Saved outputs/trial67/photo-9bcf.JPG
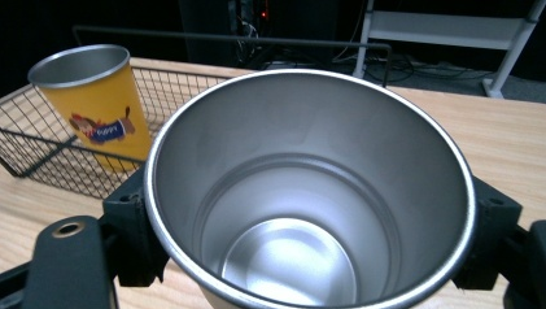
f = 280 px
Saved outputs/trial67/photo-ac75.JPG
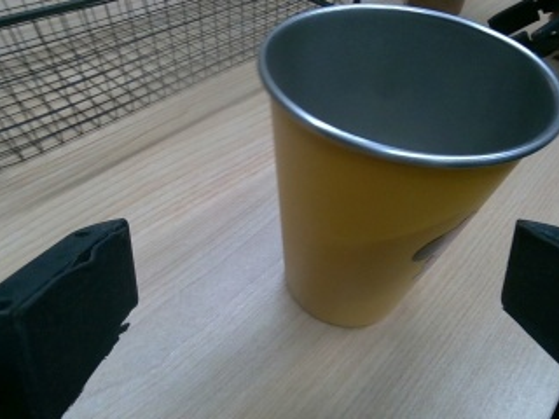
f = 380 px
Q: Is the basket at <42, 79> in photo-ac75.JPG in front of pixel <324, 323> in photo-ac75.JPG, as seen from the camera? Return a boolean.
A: false
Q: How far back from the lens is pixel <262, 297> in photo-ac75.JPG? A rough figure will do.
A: 18 centimetres
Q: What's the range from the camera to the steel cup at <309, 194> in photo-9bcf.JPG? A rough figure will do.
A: 12 centimetres
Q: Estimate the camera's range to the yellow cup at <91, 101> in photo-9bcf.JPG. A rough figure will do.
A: 24 centimetres
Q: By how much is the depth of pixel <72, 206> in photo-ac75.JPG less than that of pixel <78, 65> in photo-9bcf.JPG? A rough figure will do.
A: 7 centimetres
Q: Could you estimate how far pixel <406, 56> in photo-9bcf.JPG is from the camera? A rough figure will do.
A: 192 centimetres
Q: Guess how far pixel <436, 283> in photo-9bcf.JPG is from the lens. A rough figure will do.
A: 5 centimetres
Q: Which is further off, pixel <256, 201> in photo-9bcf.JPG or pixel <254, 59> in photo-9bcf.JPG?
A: pixel <254, 59> in photo-9bcf.JPG
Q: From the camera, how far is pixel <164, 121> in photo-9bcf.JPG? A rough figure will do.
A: 38 centimetres
